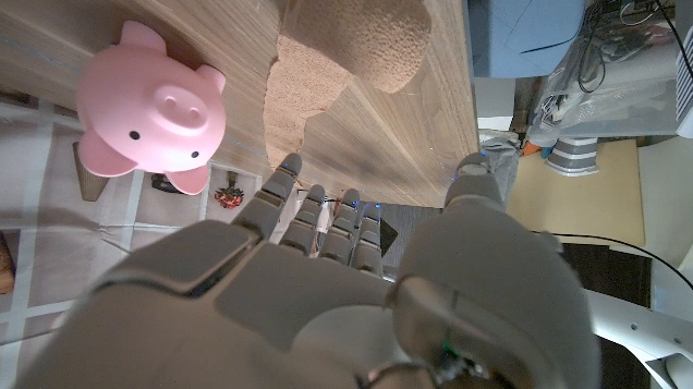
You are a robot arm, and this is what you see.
Prompt: Compare the depth of pixel (585, 201) and the tan wrap at (325, 73); which is closer to the camera?
Response: the tan wrap at (325, 73)

Prompt: I want to know how far pixel (409, 69) is from the camera. I need it in mm.
Response: approximately 151 mm

Prompt: Looking at this photo, what's the depth of pixel (120, 65) in mm?
Response: approximately 212 mm

Prompt: Which is the more distant of pixel (551, 166) and pixel (284, 117)?
Response: pixel (551, 166)

Prompt: Could you estimate how far pixel (599, 97) is from the camera in mm?
Response: approximately 1191 mm

Prompt: How far into the scene is pixel (179, 63), counting from the camera in mm?
Response: approximately 240 mm

Prompt: Not the pixel distance, the real one: how far is the tan wrap at (325, 73) from pixel (551, 166) in mm?
Response: approximately 2026 mm

Prompt: Find the distance between pixel (179, 63) and pixel (409, 69). I need it in mm.
Response: approximately 222 mm

